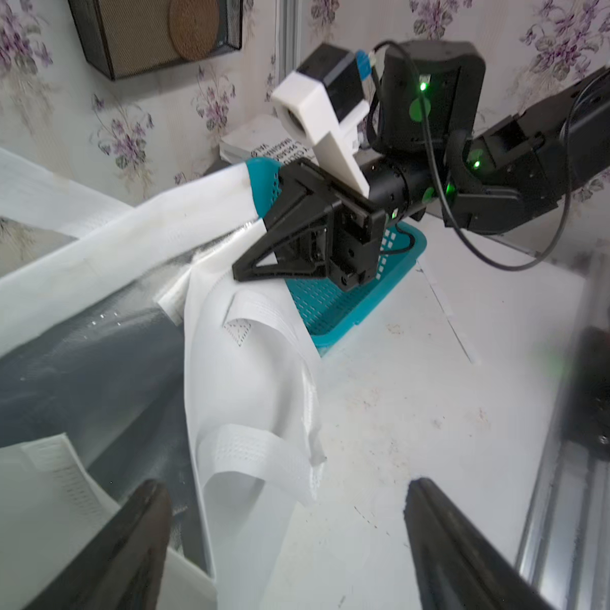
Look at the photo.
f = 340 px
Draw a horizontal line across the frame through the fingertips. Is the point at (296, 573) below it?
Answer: Yes.
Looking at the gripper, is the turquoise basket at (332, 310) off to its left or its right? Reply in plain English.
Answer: The lateral correction needed for the turquoise basket at (332, 310) is to the right.
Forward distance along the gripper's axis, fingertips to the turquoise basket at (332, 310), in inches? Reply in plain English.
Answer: The fingertips would come level with the turquoise basket at (332, 310) after a forward move of 15.9 inches.
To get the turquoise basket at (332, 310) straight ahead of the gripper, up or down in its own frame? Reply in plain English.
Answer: To aim directly at the turquoise basket at (332, 310), the end effector must shift, in its own frame, down.
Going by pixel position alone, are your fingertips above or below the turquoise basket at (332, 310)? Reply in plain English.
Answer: In the shot, the fingertips are below the turquoise basket at (332, 310).
